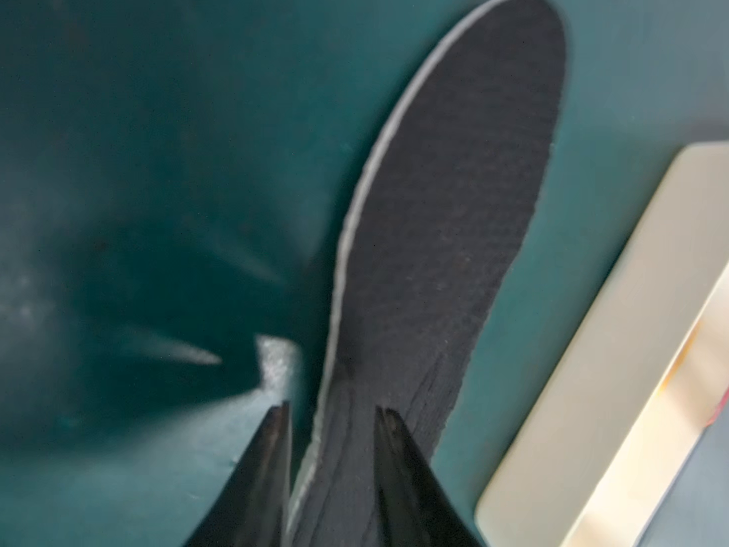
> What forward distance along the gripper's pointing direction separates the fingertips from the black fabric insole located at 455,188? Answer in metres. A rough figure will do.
0.04 metres
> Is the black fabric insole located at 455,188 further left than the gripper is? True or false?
false
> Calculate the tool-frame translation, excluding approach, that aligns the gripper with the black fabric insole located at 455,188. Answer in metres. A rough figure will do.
0.04 metres right / 0.05 metres up
